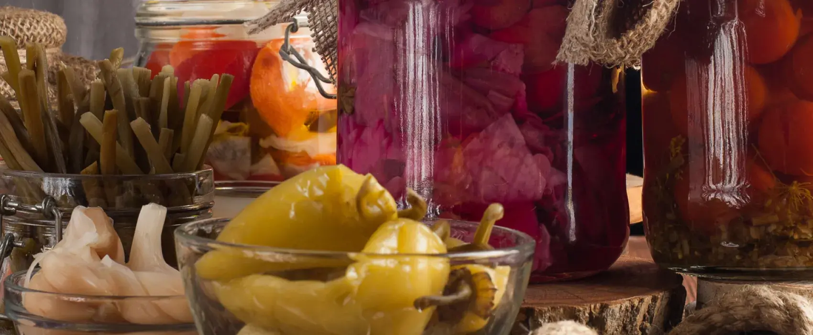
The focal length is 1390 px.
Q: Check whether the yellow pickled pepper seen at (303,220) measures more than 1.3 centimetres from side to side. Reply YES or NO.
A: YES
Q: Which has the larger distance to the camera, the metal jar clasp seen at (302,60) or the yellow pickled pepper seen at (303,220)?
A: The metal jar clasp, I'd say.
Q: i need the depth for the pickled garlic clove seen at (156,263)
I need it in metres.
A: I'd estimate 0.504 metres.
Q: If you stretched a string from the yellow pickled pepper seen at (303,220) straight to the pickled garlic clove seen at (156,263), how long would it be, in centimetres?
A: About 9.8 centimetres apart.
